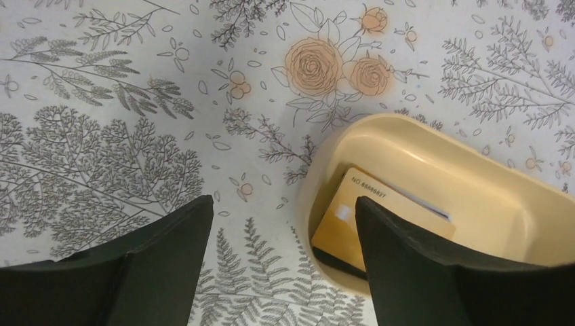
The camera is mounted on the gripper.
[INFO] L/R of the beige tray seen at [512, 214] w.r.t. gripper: right
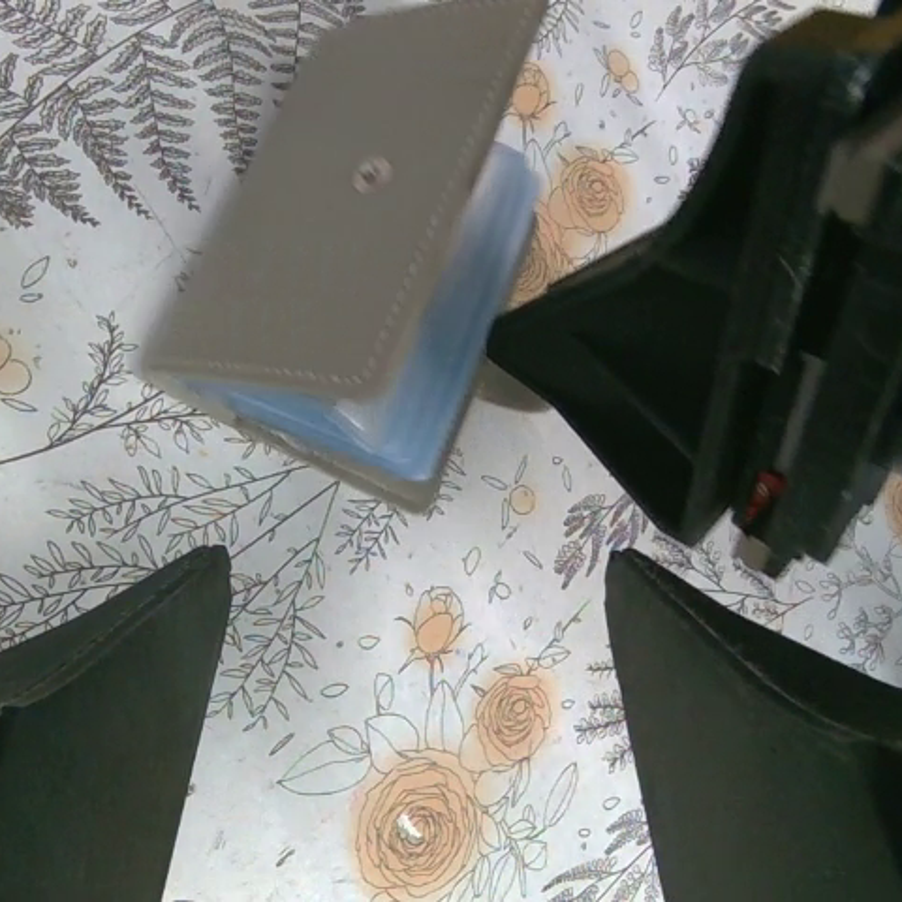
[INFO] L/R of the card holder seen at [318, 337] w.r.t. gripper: left
